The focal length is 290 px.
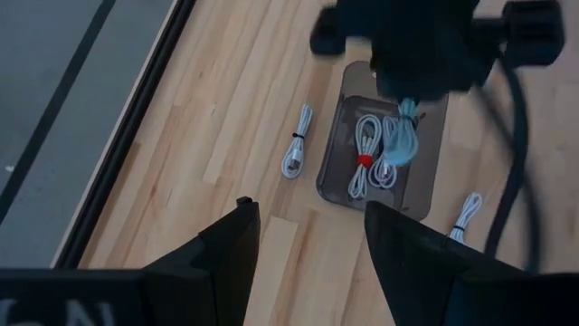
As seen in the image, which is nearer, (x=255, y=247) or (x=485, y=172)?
(x=255, y=247)

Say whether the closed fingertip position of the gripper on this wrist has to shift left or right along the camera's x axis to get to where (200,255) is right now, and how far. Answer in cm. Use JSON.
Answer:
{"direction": "left", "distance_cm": 3.0}

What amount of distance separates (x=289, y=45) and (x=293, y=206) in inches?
10.93

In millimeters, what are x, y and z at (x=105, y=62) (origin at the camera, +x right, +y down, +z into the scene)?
(-1013, -565, 1577)

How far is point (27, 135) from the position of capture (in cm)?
149.7

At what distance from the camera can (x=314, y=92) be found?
1.583 ft

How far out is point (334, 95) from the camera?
480mm

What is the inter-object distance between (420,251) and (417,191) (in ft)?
1.308

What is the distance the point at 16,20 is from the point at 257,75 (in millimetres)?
2034

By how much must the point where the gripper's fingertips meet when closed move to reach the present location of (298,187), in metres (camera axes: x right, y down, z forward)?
(0.000, 0.014, 0.336)

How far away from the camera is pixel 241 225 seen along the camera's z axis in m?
0.081

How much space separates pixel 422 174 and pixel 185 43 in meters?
0.455

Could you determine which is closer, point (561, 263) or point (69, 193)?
point (561, 263)

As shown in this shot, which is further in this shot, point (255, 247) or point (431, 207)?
point (431, 207)

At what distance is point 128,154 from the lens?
18.50 inches

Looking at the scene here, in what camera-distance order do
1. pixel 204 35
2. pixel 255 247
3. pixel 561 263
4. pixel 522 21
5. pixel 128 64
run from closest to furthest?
pixel 255 247
pixel 522 21
pixel 561 263
pixel 204 35
pixel 128 64

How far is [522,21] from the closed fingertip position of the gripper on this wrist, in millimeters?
227

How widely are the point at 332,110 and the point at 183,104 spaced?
0.812 ft

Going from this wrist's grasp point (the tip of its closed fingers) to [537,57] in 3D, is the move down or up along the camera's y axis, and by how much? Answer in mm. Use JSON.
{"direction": "up", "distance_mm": 99}

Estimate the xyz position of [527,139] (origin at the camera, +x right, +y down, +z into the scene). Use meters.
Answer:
(0.368, -0.042, 0.451)

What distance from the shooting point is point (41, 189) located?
1.427m

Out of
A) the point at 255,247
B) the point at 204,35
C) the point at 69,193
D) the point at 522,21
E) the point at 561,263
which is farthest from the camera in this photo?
the point at 69,193

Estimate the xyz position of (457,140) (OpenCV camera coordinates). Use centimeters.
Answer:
(25.9, -3.9, 45.5)

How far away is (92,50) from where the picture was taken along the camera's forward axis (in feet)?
5.248

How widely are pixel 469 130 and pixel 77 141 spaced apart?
1.708 m

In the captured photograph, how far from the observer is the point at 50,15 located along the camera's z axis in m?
1.666

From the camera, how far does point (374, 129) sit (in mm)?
454
